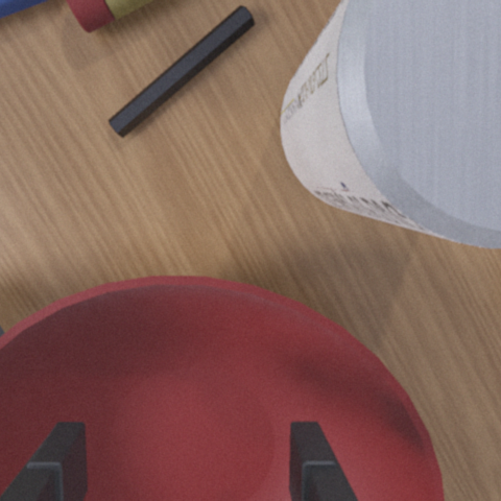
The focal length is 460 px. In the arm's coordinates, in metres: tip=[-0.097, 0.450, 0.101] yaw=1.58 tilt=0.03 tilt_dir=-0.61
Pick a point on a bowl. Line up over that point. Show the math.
Bowl: pixel (180, 399)
Spot straight below the gripper: (201, 367)
Gap right in the picture ≈ -0.010 m
Gap up in the picture ≈ -0.015 m
Picture right, in the arm's axes = (cos(yaw), sin(yaw)) = (cos(1.58), sin(1.58)) = (-0.009, 1.000)
Picture up, in the arm's axes = (-sin(yaw), cos(yaw)) = (-1.000, -0.009)
Move = gap right * picture right + gap up * picture up = -0.010 * (-0.009, 1.000) + (-0.015) * (-1.000, -0.009) = (0.015, -0.010) m
New position = tip + move = (-0.097, 0.450) + (0.015, -0.010) = (-0.082, 0.440) m
Length of the move = sqrt(0.015^2 + (-0.010)^2) = 0.018 m
Lined up before the move (within 0.02 m)? 0.018 < 0.02, so yes
